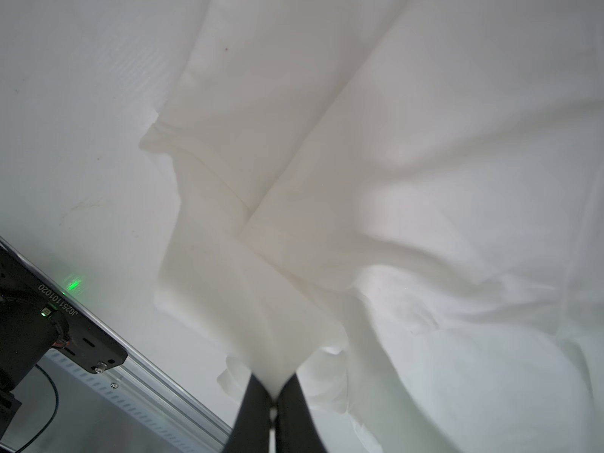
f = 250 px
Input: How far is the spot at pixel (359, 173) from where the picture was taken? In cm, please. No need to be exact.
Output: around 16 centimeters
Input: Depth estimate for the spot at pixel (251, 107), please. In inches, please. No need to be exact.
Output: around 6 inches
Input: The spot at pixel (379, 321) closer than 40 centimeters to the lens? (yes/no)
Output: yes
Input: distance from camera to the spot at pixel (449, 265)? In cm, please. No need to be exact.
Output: around 20 centimeters
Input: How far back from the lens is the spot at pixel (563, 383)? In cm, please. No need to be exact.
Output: around 26 centimeters
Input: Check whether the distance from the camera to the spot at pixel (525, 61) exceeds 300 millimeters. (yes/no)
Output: no
